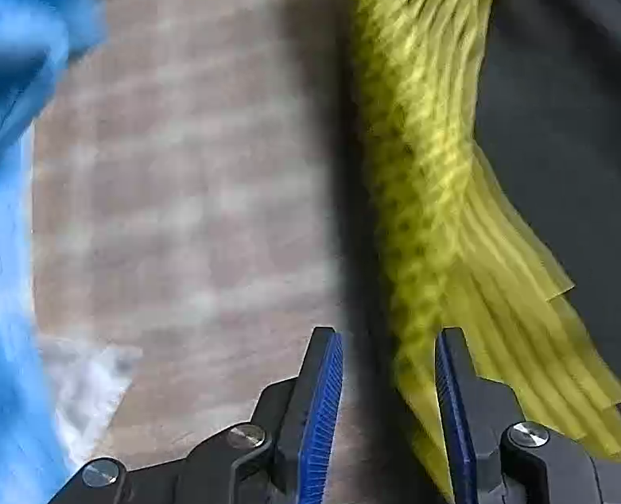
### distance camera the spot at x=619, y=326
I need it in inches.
Approximately 6.3 inches

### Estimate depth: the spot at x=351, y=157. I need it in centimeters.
Approximately 19.9 centimeters

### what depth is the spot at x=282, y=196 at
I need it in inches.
Approximately 7.5 inches

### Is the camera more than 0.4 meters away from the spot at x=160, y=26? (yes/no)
No

